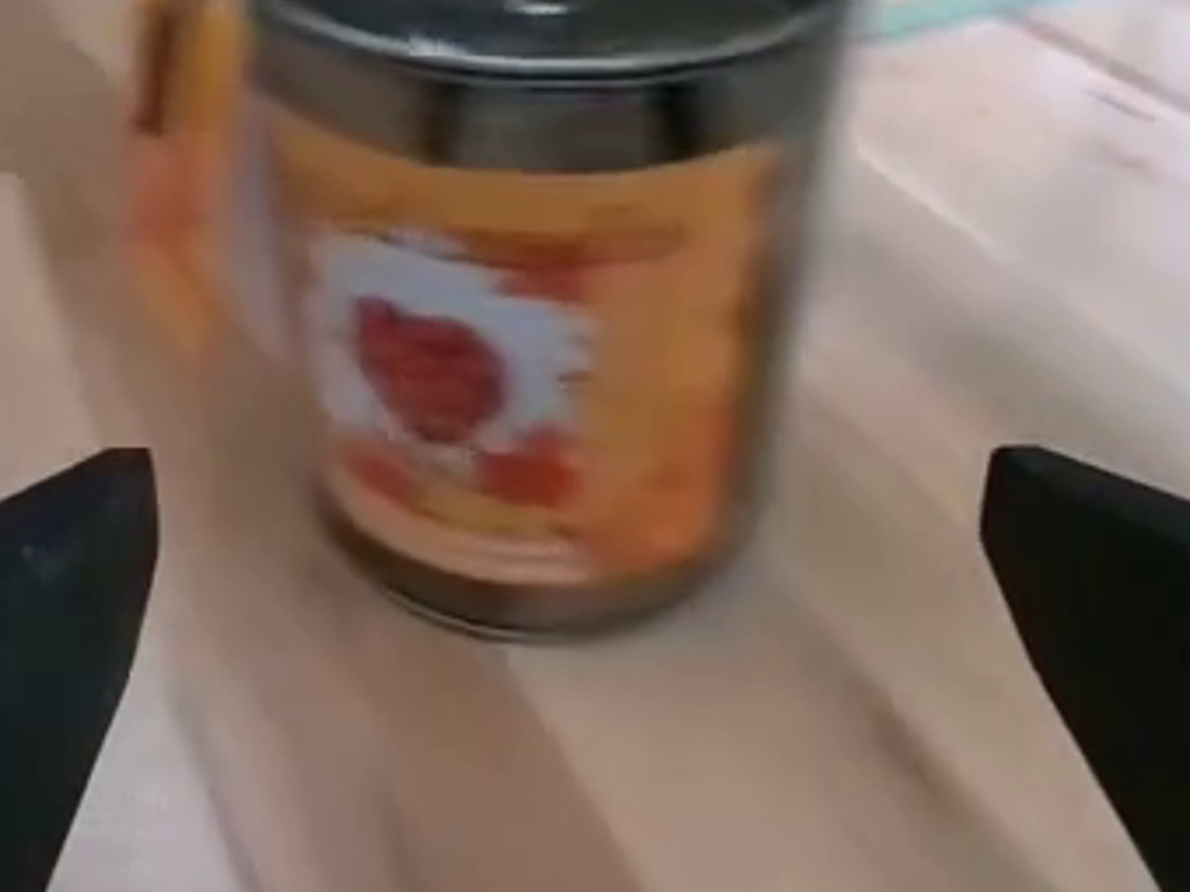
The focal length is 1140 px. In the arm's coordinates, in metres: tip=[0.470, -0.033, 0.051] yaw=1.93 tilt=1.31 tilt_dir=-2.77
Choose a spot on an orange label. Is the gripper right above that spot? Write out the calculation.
Orange label: pixel (523, 306)
Where the gripper would land: (597, 811)
Error right in the image ≈ -0.007 m
Error up in the image ≈ 0.025 m
Image right, in the arm's axes = (cos(yaw), sin(yaw)) = (cos(1.93), sin(1.93)) = (-0.352, 0.936)
Image up, in the arm's axes = (-sin(yaw), cos(yaw)) = (-0.936, -0.352)
Move = error right · image right + error up · image up = -0.007 · (-0.352, 0.936) + 0.025 · (-0.936, -0.352) = (-0.021, -0.015) m
Goal = tip + move = (0.470, -0.033) + (-0.021, -0.015) = (0.449, -0.048) m
Length of the move = √((-0.021)² + (-0.015)²) = 0.026 m
Lined up (within 0.02 m)? 0.026 ≥ 0.02, so no
